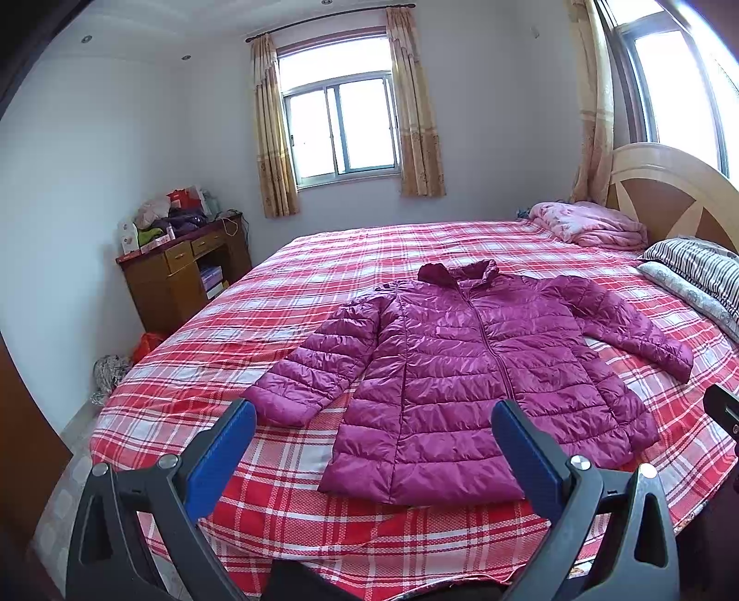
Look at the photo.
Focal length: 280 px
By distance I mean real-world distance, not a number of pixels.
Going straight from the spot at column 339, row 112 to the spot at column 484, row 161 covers 1.4 metres.
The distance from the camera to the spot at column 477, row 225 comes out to 1.5 metres.
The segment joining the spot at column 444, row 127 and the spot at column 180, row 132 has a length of 2.6 metres.
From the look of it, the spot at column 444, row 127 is 2.0 metres from the camera.
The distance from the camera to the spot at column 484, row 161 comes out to 2.1 metres.
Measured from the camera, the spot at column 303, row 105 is 2.1 metres away.
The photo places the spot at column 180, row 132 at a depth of 2.0 metres.
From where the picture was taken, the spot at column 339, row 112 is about 2.1 metres away.
